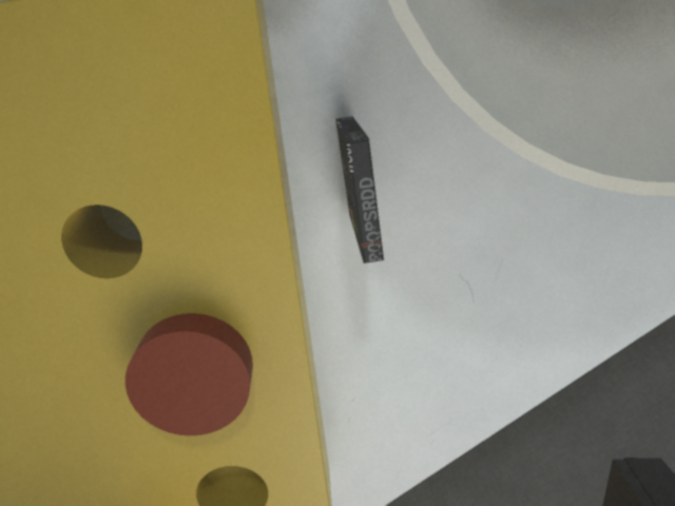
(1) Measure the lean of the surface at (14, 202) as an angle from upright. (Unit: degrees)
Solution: Approx. 90 deg
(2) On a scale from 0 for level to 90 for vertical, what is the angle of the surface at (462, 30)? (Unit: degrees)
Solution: Approx. 61 deg
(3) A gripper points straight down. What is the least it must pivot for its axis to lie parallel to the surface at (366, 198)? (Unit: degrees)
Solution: Approx. 90 deg
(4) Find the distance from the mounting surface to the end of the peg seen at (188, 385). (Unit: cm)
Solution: Approx. 1.3 centimeters
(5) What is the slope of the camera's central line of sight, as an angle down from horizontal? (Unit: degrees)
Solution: Approx. 69 deg
